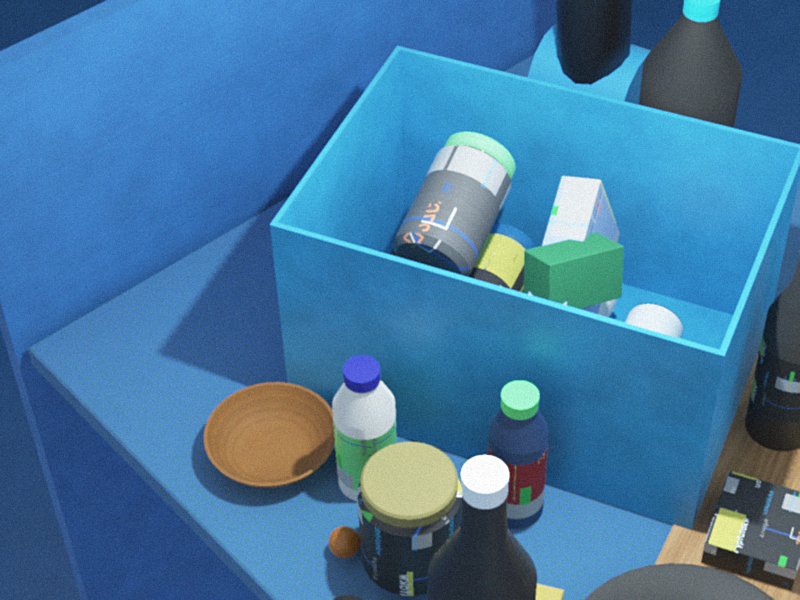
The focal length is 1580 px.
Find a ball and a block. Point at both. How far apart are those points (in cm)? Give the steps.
Ball: at (344, 542), depth ≈ 130.9 cm
Block: at (575, 271), depth ≈ 131.0 cm
Offset in the image plane ≈ 29.5 cm
Depth offset = 131.0 - 130.9 = 0.1 cm
Distance = √(offset in the image plane² + depth offset²) = √(29.5² + 0.1²) = 29.5 cm
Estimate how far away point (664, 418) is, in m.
1.254
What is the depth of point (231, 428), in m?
1.414
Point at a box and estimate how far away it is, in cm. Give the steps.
Location: (756, 531)
Edge pixels: (745, 575), (773, 484)
Size in the image = √((773 - 745)² + (575 - 484)²) = 95 px
Physical size ≈ 8.3 cm
Distance from the camera = focal length × physical size / size in the image = 1580 × 8.3 / 95 = 138.0 cm
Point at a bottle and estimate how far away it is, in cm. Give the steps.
Location: (361, 420)
Edge pixels: (334, 429), (395, 425)
Size in the image = √((395 - 334)² + (429 - 425)²) = 61 px
Physical size ≈ 5.2 cm
Distance from the camera = focal length × physical size / size in the image = 1580 × 5.2 / 61 = 134.7 cm
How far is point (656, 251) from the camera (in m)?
1.490
